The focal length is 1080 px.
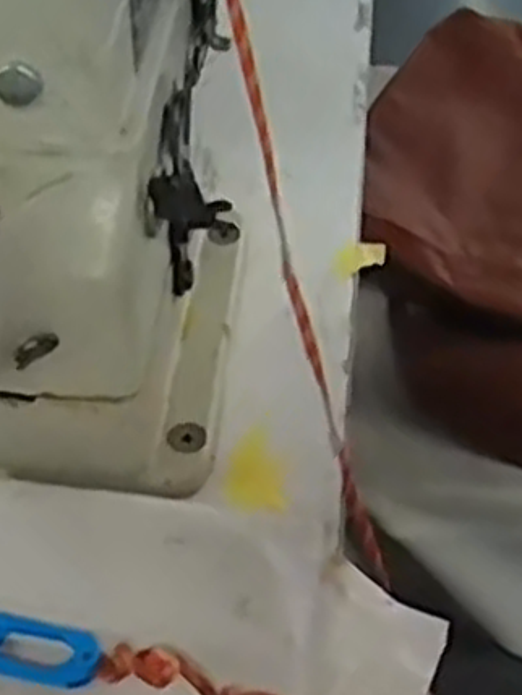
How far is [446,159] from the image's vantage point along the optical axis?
2.446 feet

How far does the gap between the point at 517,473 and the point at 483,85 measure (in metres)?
0.28

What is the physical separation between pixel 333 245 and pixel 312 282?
0.083 feet

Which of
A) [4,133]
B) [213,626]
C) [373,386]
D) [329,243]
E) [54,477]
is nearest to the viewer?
[4,133]

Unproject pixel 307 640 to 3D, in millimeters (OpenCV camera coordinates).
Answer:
(15, 101, 376)

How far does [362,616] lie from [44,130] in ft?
0.69

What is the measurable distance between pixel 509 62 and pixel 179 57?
461 millimetres

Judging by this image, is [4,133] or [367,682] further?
[367,682]

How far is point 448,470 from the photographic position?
2.276 feet

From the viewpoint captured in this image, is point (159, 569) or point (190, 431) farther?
point (190, 431)

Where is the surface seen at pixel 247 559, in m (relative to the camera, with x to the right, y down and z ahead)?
(-0.005, 0.075, 0.386)

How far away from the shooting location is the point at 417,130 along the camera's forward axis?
2.507 ft

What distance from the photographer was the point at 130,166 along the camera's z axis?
334 mm

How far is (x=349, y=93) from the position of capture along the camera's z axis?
2.004 feet

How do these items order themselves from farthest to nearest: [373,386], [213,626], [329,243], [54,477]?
[373,386] → [329,243] → [54,477] → [213,626]

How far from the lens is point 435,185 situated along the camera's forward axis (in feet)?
2.39

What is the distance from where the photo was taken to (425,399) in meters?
0.69

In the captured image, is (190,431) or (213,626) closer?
(213,626)

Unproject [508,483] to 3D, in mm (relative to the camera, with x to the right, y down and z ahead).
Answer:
(153, 85, 691)

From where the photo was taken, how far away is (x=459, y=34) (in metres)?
0.80

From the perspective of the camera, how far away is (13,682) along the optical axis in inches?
13.84

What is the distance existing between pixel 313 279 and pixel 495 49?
0.35m

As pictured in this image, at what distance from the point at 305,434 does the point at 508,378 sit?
231 mm
